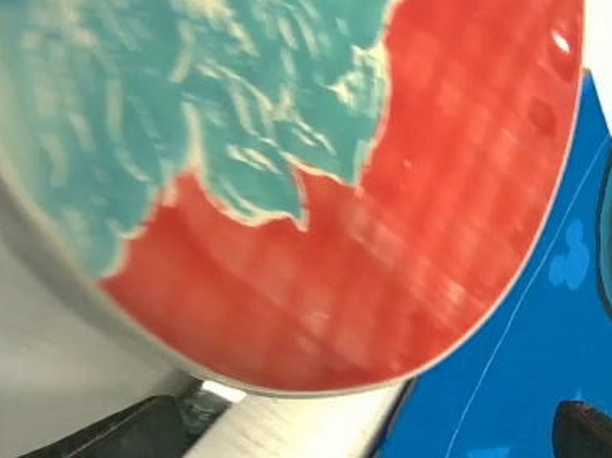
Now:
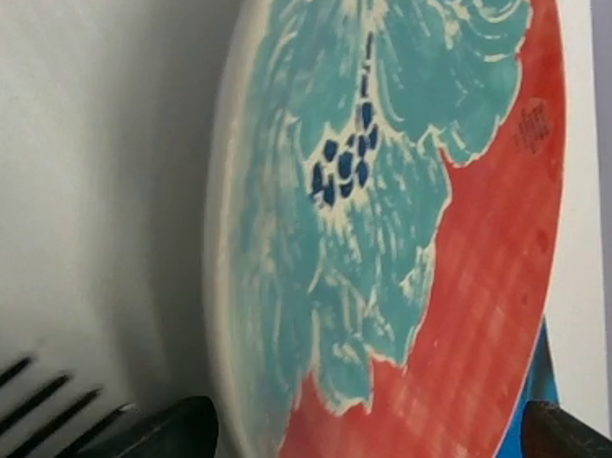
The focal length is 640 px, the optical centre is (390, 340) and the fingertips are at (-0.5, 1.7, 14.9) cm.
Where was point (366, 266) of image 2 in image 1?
[266, 61]
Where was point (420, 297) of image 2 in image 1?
[370, 107]
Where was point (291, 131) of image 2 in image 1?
out of view
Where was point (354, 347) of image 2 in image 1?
[265, 153]
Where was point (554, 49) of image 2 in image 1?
out of view
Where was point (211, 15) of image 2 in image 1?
out of view
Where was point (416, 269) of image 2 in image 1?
[358, 73]
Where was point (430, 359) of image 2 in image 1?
[401, 183]
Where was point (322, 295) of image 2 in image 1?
[197, 88]
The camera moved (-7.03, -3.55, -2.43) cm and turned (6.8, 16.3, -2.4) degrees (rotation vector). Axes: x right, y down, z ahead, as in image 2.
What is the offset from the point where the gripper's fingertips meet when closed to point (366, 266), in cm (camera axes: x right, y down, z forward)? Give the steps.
Match in image 1: (266, 61)
Lens distortion: small
Corrected for the turn = (266, 61) rotated by (-6.8, -16.3, 2.4) degrees = (83, 116)
Disparity in x = 83 - 366 = -283 px
Pixels from centre = 83 - 390 = -307 px
Depth = (focal length × move right - pixels from centre × move ahead) / disparity = (640 × (-7.03) - (-307) × (-2.43)) / (-283) = (-4499.2 - 746.01) / (-283) = -5245.21 / (-283) = 18.5 cm
Right of the camera = (x - centre x) × depth / focal length = (366 - 390) × 18.5 / 640 = -0.7 cm
Down from the camera = (y - centre y) × depth / focal length = (266 - 340) × 18.5 / 640 = -2.1 cm
From the fingertips = (right, down, depth) - fingertips = (-0.7, -2.1, 18.5) - (-0.5, 1.7, 14.9) = (-0.2, -3.8, 3.6) cm
Between the fingers? no
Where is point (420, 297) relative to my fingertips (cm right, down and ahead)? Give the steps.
Match in image 1: (370, 107)
Lens distortion: small
Corrected for the turn = (370, 107) rotated by (-6.8, -16.3, 2.4) degrees = (194, 177)
Disparity in x = 194 - 420 = -226 px
Pixels from centre = 194 - 390 = -196 px
Depth = (focal length × move right - pixels from centre × move ahead) / disparity = (640 × (-7.03) - (-196) × (-2.43)) / (-226) = (-4499.2 - 476.28) / (-226) = -4975.48 / (-226) = 22.0 cm
Right of the camera = (x - centre x) × depth / focal length = (420 - 390) × 22.0 / 640 = 1.0 cm
Down from the camera = (y - centre y) × depth / focal length = (297 - 340) × 22.0 / 640 = -1.5 cm
From the fingertips = (right, down, depth) - fingertips = (1.0, -1.5, 22.0) - (-0.5, 1.7, 14.9) = (1.5, -3.2, 7.1) cm
Between the fingers? no
